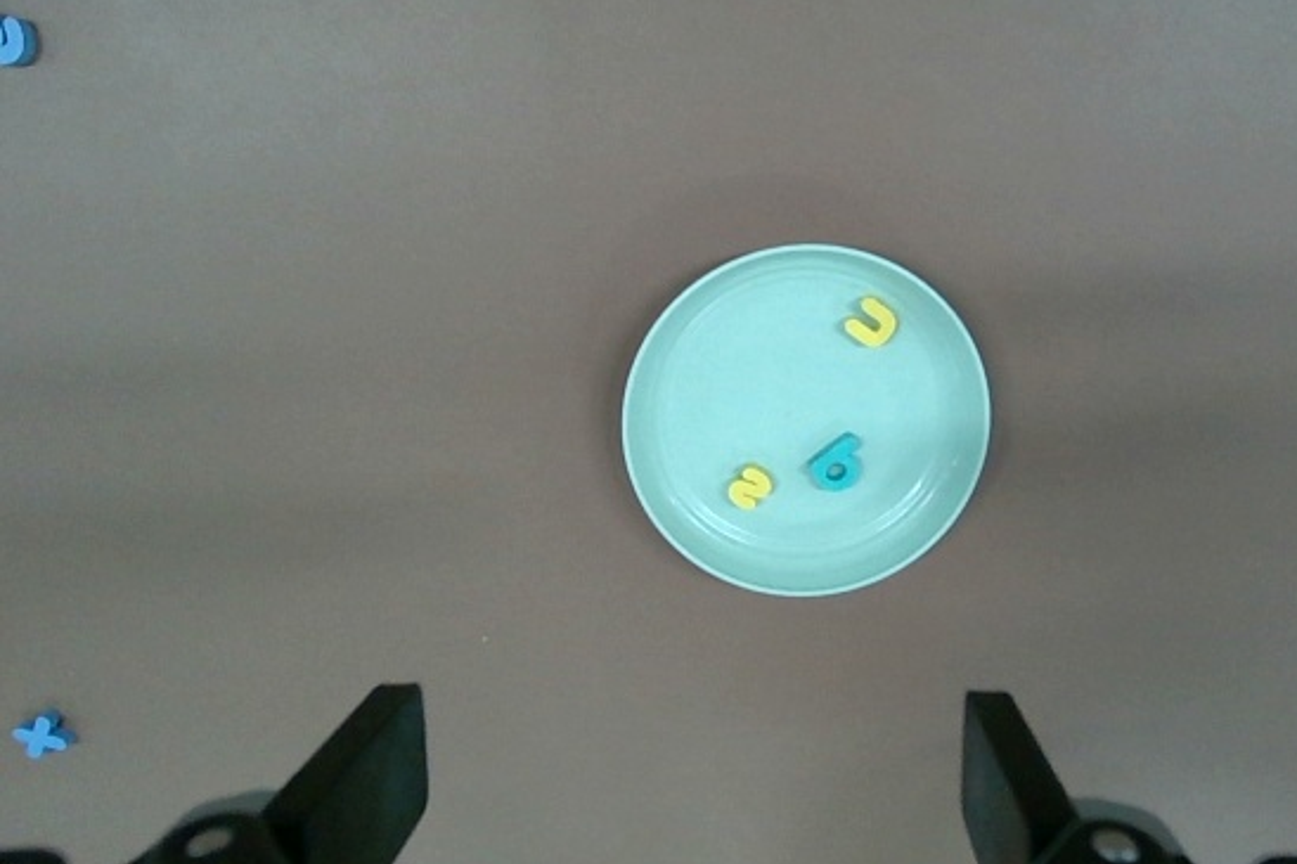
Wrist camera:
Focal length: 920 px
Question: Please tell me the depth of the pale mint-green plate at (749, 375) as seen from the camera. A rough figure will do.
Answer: 50 centimeters

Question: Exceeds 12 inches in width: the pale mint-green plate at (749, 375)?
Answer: nope

